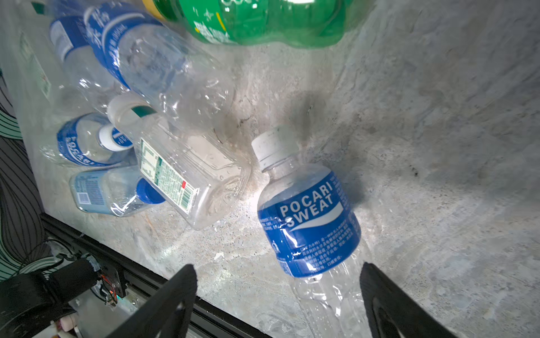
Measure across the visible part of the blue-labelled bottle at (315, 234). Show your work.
True size ≈ 5.6 cm
Endpoints: (275, 253), (355, 216)
Apparent size = √((355 - 275)² + (253 - 216)²) = 88 px
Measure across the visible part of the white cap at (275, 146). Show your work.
True size ≈ 2.0 cm
Endpoints: (268, 131), (282, 159)
Apparent size = √((282 - 268)² + (159 - 131)²) = 31 px
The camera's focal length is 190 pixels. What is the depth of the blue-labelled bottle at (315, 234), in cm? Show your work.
Depth = focal length × true size / apparent size = 190 × 5.6 / 88 = 12.1 cm
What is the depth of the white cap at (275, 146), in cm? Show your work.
Depth = focal length × true size / apparent size = 190 × 2.0 / 31 = 12.3 cm
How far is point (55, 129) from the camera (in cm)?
24.1
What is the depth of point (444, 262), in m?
0.14
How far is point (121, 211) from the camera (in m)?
0.22
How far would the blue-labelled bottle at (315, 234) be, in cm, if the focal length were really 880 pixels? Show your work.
Depth = focal length × true size / apparent size = 880 × 5.6 / 88 = 56.0 cm
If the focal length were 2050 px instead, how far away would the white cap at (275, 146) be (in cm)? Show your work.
Depth = focal length × true size / apparent size = 2050 × 2.0 / 31 = 132.3 cm
